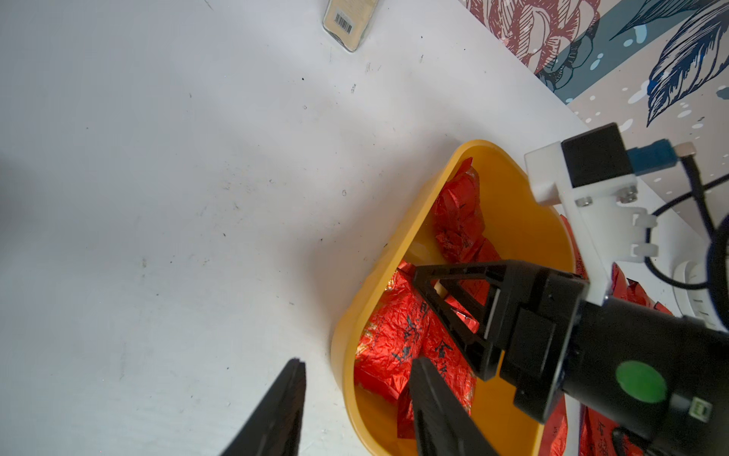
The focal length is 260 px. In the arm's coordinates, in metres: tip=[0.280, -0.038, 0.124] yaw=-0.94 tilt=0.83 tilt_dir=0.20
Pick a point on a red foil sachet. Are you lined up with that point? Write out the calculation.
Red foil sachet: pixel (391, 341)
Going straight down, the gripper lands at: (298, 332)
Error right in the image ≈ 0.062 m
Error up in the image ≈ -0.005 m
Image right, in the arm's axes = (cos(yaw), sin(yaw)) = (cos(-0.94), sin(-0.94)) = (0.590, -0.808)
Image up, in the arm's axes = (-sin(yaw), cos(yaw)) = (0.808, 0.590)
Move = error right × image right + error up × image up = 0.062 × (0.590, -0.808) + (-0.005) × (0.808, 0.590) = (0.033, -0.053) m
Goal = tip + move = (0.280, -0.038) + (0.033, -0.053) = (0.313, -0.091) m
Distance to move = √(0.033² + (-0.053)²) = 0.062 m
Lined up (within 0.02 m)? 0.062 ≥ 0.02, so no
